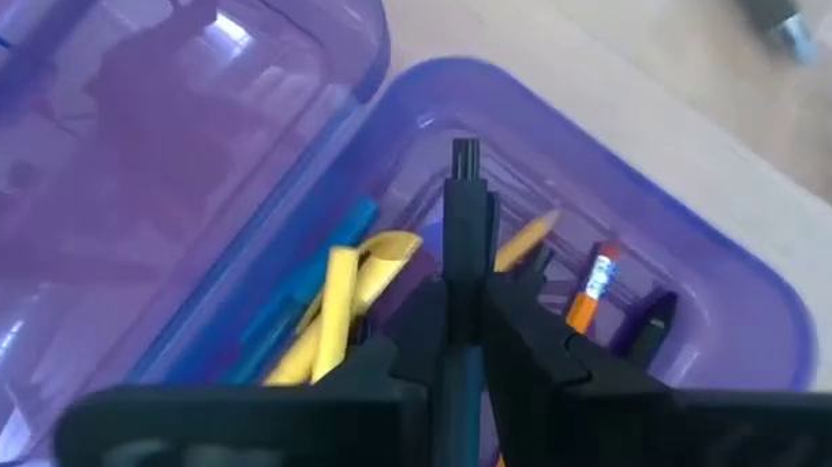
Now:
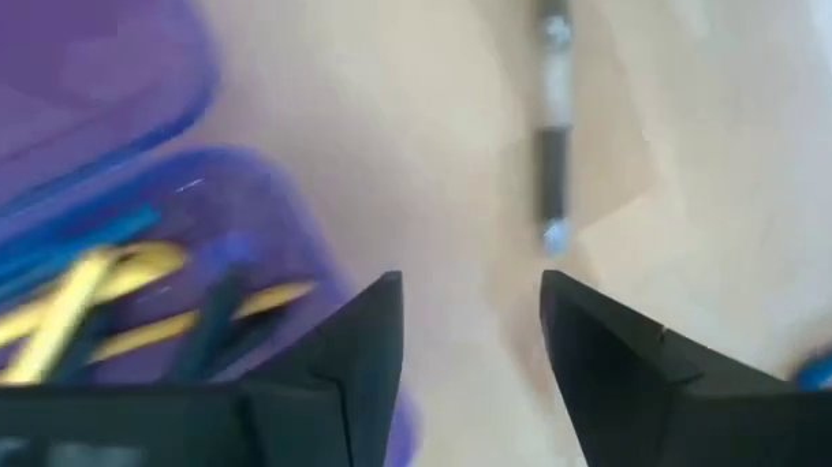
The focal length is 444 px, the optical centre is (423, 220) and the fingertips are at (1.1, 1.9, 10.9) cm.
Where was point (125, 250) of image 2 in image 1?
[361, 249]
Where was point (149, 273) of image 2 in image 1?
[391, 265]
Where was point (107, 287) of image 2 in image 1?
[361, 289]
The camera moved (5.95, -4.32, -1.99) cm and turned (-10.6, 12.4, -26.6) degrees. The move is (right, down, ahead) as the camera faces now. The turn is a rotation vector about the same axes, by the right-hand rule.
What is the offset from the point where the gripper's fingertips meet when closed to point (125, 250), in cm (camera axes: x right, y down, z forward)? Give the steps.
Match in image 1: (361, 249)
Lens distortion: small
Without the rotation = (361, 249) rotated by (10.6, -12.4, 26.6) degrees = (273, 112)
Shift in x = 273 - 125 = 148 px
Pixels from centre = 273 - 423 = -150 px
Depth = (focal length * move right - pixels from centre * move ahead) / shift = (444 * 5.95 - (-150) * (-1.99)) / 148 = (2641.8 - 298.5) / 148 = 2343.3 / 148 = 15.8 cm
Right of the camera = (x - centre x) * depth / focal length = (125 - 423) * 15.8 / 444 = -10.6 cm
Down from the camera = (y - centre y) * depth / focal length = (250 - 220) * 15.8 / 444 = 1.1 cm
From the fingertips = (right, down, depth) - fingertips = (-10.6, 1.1, 15.8) - (1.1, 1.9, 10.9) = (-11.7, -0.8, 4.9) cm
Between the fingers? no
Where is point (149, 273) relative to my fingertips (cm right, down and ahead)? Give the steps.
Match in image 1: (391, 265)
Lens distortion: small
Without the rotation = (391, 265) rotated by (10.6, -12.4, 26.6) degrees = (296, 143)
Shift in x = 296 - 149 = 147 px
Pixels from centre = 296 - 423 = -127 px
Depth = (focal length * move right - pixels from centre * move ahead) / shift = (444 * 5.95 - (-127) * (-1.99)) / 147 = (2641.8 - 252.73) / 147 = 2389.07 / 147 = 16.3 cm
Right of the camera: about -10.2 cm
Down from the camera: about 2.0 cm
From the fingertips = (right, down, depth) - fingertips = (-10.2, 2.0, 16.3) - (1.1, 1.9, 10.9) = (-11.3, 0.1, 5.4) cm
Between the fingers? no
